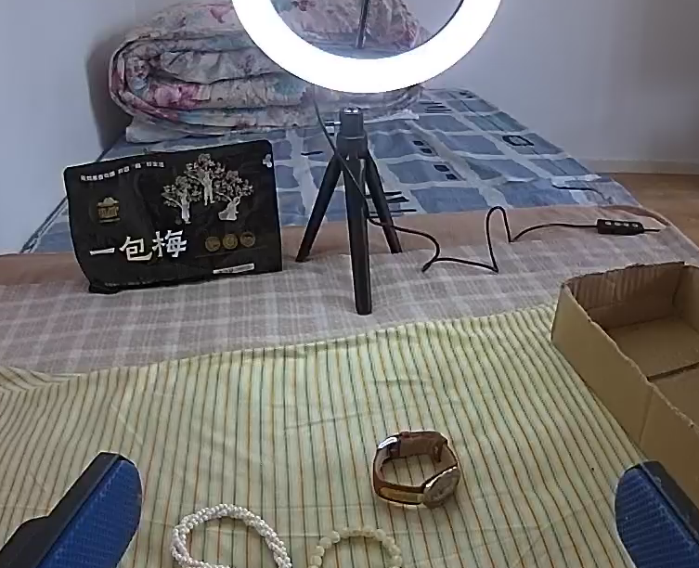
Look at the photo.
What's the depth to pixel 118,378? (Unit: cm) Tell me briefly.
From the lens, pixel 118,378 is about 46.6 centimetres away.

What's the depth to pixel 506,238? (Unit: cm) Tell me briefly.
From the lens, pixel 506,238 is about 70.2 centimetres away.

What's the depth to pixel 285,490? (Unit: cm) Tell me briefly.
From the lens, pixel 285,490 is about 36.9 centimetres away.

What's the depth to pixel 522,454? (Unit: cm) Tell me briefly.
From the lens, pixel 522,454 is about 38.5 centimetres away.

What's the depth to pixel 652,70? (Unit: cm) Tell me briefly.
From the lens, pixel 652,70 is about 177.6 centimetres away.

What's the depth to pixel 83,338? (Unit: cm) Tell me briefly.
From the lens, pixel 83,338 is about 52.4 centimetres away.

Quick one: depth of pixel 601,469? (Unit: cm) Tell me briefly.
Along the camera's viewing axis, pixel 601,469 is 36.8 centimetres out.

